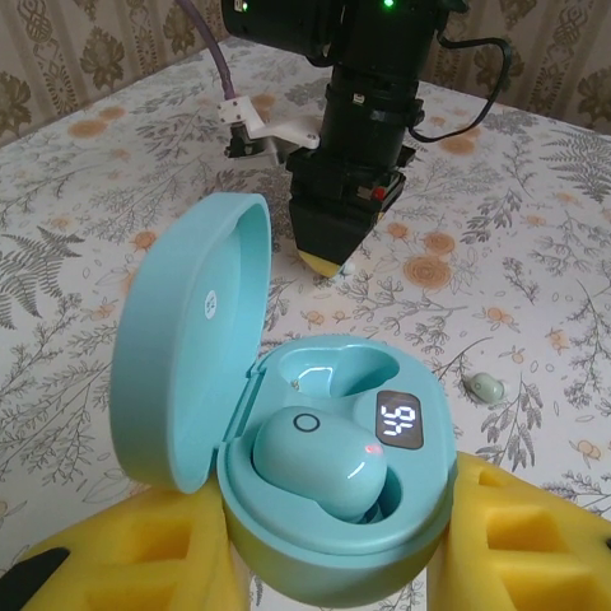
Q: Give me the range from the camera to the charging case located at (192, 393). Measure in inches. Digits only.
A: 3.2
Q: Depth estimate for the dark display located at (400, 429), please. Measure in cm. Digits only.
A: 8.7
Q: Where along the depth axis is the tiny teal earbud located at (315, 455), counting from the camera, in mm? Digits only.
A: 72
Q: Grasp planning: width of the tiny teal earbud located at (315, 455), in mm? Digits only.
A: 13
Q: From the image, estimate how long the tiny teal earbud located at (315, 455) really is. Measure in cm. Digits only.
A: 2.0
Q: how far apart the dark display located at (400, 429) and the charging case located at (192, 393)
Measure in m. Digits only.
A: 0.036
